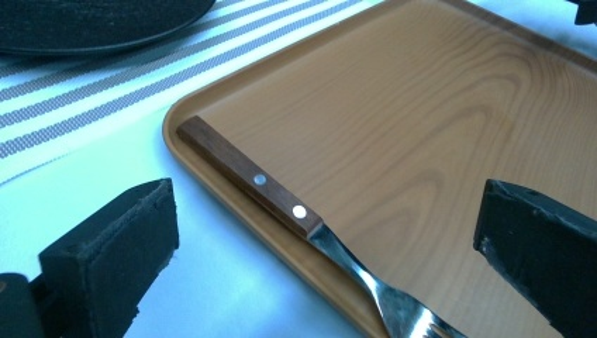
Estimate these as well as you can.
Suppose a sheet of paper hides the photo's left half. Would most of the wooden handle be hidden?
yes
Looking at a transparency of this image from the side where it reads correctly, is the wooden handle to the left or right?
left
